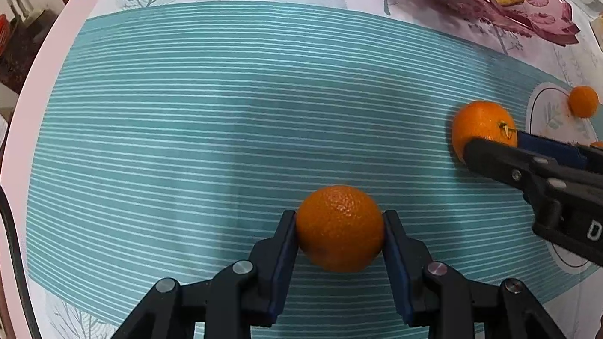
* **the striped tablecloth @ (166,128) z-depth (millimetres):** 129
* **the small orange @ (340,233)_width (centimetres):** 3.7
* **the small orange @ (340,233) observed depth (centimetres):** 9.8
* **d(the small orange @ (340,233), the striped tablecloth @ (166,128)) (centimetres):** 11.4
